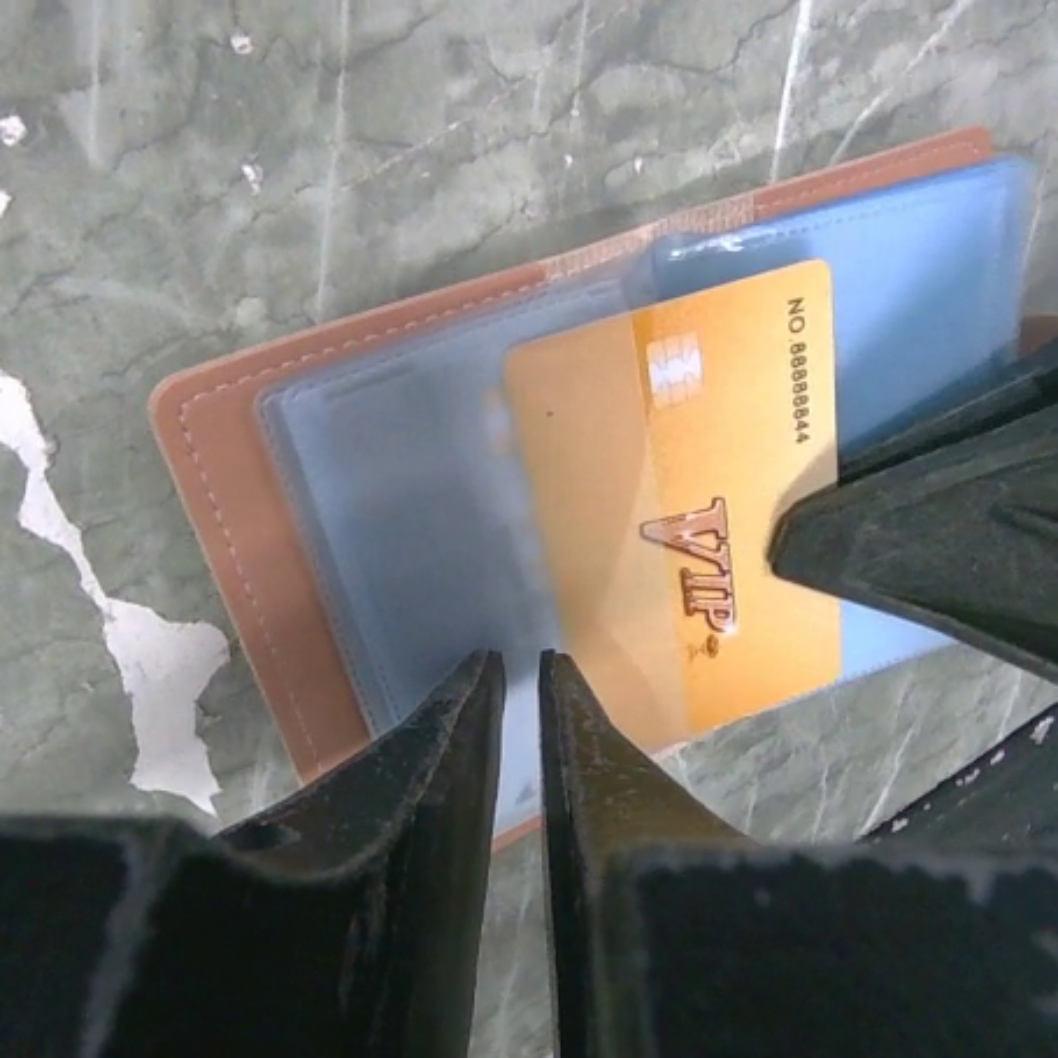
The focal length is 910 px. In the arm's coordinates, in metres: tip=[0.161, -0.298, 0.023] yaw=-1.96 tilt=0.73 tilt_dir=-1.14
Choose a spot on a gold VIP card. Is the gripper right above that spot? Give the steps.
Gold VIP card: at (684, 524)
Where the gripper would land: (511, 639)
Error right in the picture ≈ 0.024 m
Error up in the picture ≈ 0.023 m
Picture right, in the arm's axes = (cos(yaw), sin(yaw)) = (cos(-1.96), sin(-1.96)) = (-0.379, -0.925)
Picture up, in the arm's axes = (-sin(yaw), cos(yaw)) = (0.925, -0.379)
Move = error right × picture right + error up × picture up = 0.024 × (-0.379, -0.925) + 0.023 × (0.925, -0.379) = (0.012, -0.031) m
New position = tip + move = (0.161, -0.298) + (0.012, -0.031) = (0.173, -0.329) m
Distance to move = √(0.012² + (-0.031)²) = 0.033 m
Lined up (within 0.02 m)? 0.033 ≥ 0.02, so no
